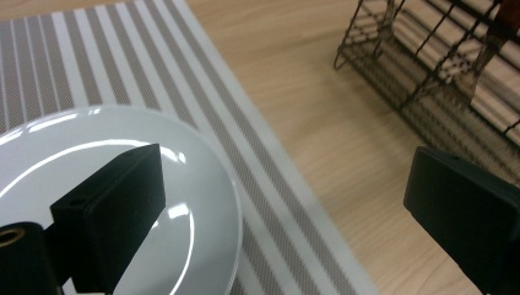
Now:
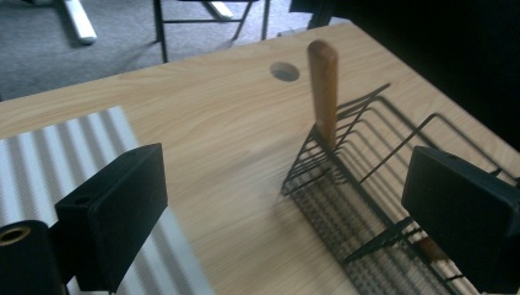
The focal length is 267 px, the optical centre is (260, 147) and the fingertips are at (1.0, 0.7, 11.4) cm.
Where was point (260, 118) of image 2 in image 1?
[311, 13]
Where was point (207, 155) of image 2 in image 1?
[262, 34]
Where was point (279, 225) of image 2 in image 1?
[332, 91]
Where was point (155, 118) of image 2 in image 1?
[212, 5]
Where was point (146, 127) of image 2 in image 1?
[205, 10]
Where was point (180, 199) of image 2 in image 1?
[238, 63]
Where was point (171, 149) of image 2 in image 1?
[228, 27]
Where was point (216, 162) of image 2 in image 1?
[270, 40]
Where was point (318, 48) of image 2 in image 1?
out of view
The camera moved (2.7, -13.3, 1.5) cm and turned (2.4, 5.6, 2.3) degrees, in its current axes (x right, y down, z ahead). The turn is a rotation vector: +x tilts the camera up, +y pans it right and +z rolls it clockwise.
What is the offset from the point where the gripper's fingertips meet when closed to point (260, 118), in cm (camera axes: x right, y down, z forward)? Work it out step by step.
Match in image 1: (311, 13)
Lens distortion: small
Corrected for the turn = (311, 13) rotated by (-2.4, -5.6, -2.3) degrees = (279, 27)
Shift in y = 27 - 118 = -91 px
Pixels from centre = 27 - 147 = -120 px
Depth = (focal length * move down - pixels from centre * move ahead) / shift = (267 * (-13.3) - (-120) * 1.5) / (-91) = (-3551.1 - (-180)) / (-91) = -3371.1 / (-91) = 37.0 cm
Right of the camera = (x - centre x) * depth / focal length = (260 - 260) * 37.0 / 267 = 0.0 cm
Down from the camera = (y - centre y) * depth / focal length = (118 - 147) * 37.0 / 267 = -4.0 cm
Offset = (right, down, depth) - fingertips = (0.0, -4.0, 37.0) - (1.0, 0.7, 11.4) = (-1.0, -4.7, 25.6) cm
If I closed now, would that point be between the fingertips? no
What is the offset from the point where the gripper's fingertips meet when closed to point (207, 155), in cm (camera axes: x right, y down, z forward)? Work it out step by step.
Match in image 1: (262, 34)
Lens distortion: small
Corrected for the turn = (262, 34) rotated by (-2.4, -5.6, -2.3) degrees = (232, 47)
Shift in y = 47 - 155 = -108 px
Pixels from centre = 47 - 147 = -100 px
Depth = (focal length * move down - pixels from centre * move ahead) / shift = (267 * (-13.3) - (-100) * 1.5) / (-108) = (-3551.1 - (-150)) / (-108) = -3401.1 / (-108) = 31.5 cm
Right of the camera = (x - centre x) * depth / focal length = (207 - 260) * 31.5 / 267 = -6.3 cm
Down from the camera = (y - centre y) * depth / focal length = (155 - 147) * 31.5 / 267 = 0.9 cm
Offset = (right, down, depth) - fingertips = (-6.3, 0.9, 31.5) - (1.0, 0.7, 11.4) = (-7.3, 0.2, 20.1) cm
If I closed now, would that point be between the fingertips? no
